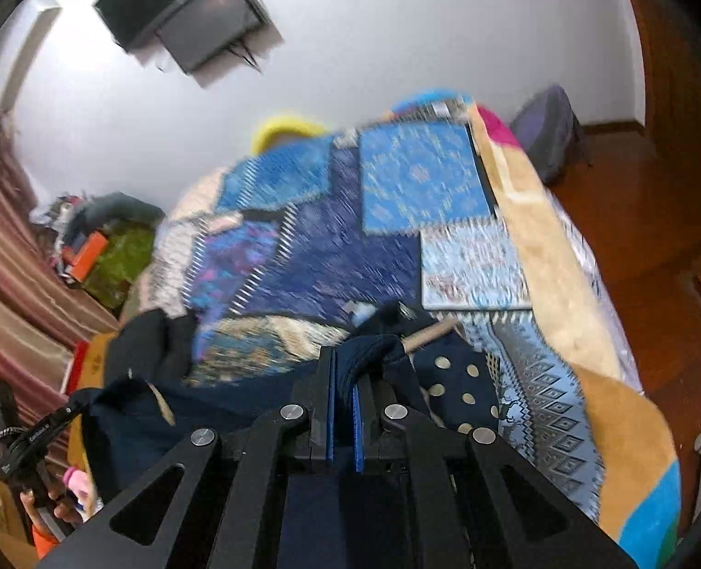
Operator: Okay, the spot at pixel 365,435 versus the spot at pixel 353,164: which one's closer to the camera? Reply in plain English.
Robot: I'd say the spot at pixel 365,435.
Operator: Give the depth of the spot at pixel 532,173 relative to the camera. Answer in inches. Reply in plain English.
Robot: The camera is 15.2 inches from the spot at pixel 532,173.
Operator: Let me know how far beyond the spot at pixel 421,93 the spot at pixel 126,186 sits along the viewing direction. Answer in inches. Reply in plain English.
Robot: 7.8 inches more distance.
